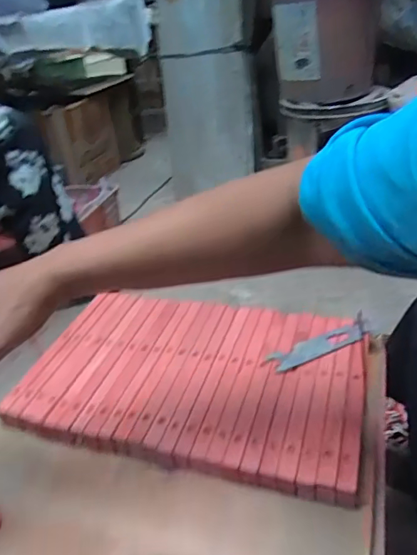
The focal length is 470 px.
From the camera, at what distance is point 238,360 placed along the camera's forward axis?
0.537 m

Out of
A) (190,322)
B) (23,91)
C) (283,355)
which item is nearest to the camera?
(283,355)

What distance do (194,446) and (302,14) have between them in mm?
1192

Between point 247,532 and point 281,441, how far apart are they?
0.077 metres

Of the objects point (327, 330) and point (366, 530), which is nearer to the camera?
point (366, 530)

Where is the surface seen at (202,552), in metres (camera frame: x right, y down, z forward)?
(-0.005, 0.218, 0.397)

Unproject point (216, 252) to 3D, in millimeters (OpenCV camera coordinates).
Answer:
(6, -19, 343)

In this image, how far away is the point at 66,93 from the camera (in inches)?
77.55

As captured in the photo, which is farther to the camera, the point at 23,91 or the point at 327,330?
the point at 23,91

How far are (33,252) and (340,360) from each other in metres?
0.848

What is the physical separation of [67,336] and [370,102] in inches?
42.73

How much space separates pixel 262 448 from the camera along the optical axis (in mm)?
436

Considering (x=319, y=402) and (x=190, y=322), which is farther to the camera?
(x=190, y=322)

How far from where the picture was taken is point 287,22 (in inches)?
48.51

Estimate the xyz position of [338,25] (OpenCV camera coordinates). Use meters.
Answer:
(0.320, -0.623, 1.115)

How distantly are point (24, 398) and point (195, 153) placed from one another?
1.227m

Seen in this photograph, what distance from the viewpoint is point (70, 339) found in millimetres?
603

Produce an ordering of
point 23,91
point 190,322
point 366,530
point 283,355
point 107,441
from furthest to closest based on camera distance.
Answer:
point 23,91
point 190,322
point 283,355
point 107,441
point 366,530

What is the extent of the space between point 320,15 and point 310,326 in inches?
34.42

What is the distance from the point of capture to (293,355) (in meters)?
0.530

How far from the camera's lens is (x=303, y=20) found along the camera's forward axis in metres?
1.237

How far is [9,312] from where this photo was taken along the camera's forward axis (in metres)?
0.330

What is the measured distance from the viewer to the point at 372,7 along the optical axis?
121.1 centimetres
